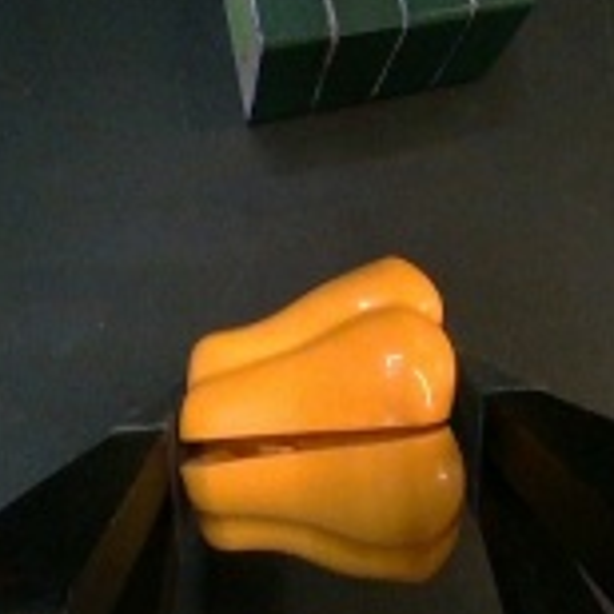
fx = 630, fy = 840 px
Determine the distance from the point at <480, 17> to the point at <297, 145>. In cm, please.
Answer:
5.8 cm.
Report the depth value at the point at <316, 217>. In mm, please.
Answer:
186 mm.
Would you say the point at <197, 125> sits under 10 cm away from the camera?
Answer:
No.
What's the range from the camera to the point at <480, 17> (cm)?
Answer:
17.0 cm.
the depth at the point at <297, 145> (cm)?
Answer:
18.8 cm.
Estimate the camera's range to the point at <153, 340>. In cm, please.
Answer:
17.3 cm.
